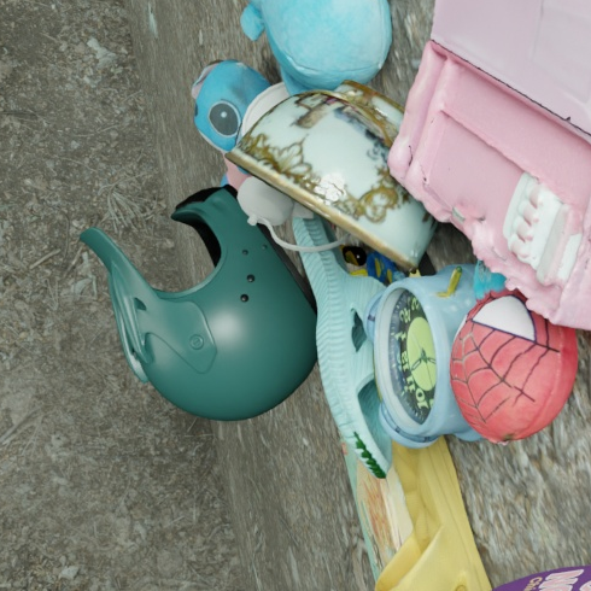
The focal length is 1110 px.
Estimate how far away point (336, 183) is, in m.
0.733
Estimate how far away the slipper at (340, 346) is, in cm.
91.3
